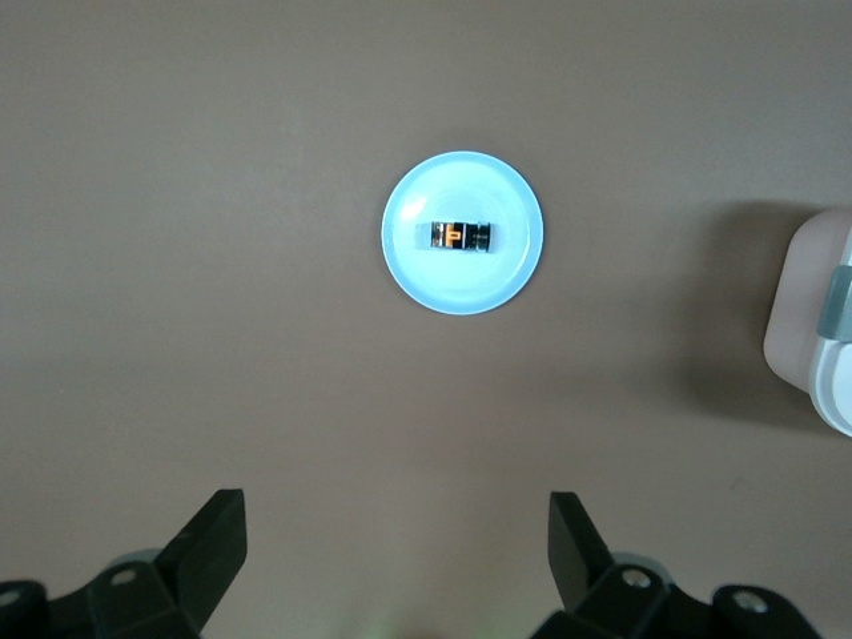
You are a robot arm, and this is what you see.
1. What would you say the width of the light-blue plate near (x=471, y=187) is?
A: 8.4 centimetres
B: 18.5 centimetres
B
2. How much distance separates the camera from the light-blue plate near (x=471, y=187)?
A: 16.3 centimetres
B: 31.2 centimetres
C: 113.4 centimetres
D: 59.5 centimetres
D
